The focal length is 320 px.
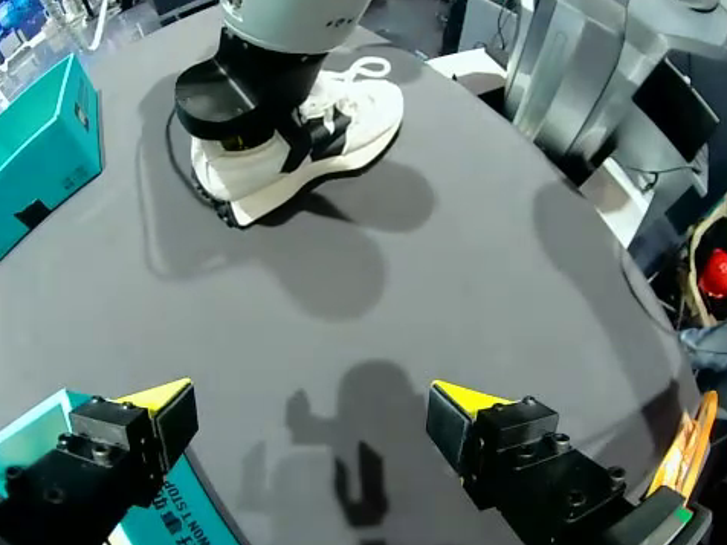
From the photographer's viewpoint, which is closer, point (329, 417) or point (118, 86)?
point (329, 417)

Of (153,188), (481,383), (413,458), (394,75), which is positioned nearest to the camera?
(413,458)

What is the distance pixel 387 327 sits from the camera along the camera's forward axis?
0.32m

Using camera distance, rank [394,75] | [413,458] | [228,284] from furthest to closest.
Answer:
[394,75]
[228,284]
[413,458]

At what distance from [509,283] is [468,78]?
0.83 m

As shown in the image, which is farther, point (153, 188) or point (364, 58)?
point (364, 58)

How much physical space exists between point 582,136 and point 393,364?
0.77m

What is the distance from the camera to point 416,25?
2117 millimetres

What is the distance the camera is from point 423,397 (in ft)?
0.95

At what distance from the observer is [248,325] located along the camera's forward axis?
308 millimetres

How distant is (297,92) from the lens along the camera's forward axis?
0.23m

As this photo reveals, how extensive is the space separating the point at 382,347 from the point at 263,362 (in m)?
0.12

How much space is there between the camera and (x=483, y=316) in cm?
32.4

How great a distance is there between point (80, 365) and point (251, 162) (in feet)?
1.06

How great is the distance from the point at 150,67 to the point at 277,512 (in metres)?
0.87

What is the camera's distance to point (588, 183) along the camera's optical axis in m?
0.71

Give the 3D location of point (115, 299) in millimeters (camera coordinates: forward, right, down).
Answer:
(306, -298, 35)

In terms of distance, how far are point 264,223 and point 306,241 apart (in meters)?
0.06

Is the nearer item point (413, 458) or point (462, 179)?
point (413, 458)

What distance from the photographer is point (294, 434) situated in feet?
0.88

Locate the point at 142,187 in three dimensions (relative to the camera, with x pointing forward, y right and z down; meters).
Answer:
(0.374, -0.314, -0.125)

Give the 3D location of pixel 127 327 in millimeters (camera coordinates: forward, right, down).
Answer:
(295, -267, 65)

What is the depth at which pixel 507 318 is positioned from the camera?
1.063 feet
